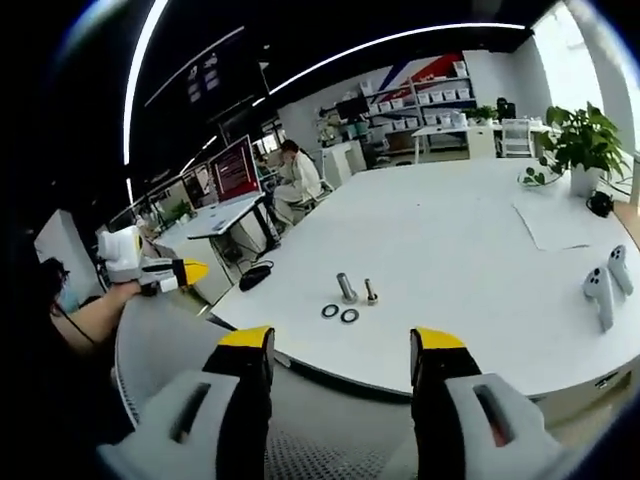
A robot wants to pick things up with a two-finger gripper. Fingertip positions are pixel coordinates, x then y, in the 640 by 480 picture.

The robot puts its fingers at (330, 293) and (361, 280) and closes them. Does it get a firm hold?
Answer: Yes

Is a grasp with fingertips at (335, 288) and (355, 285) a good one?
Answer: Yes

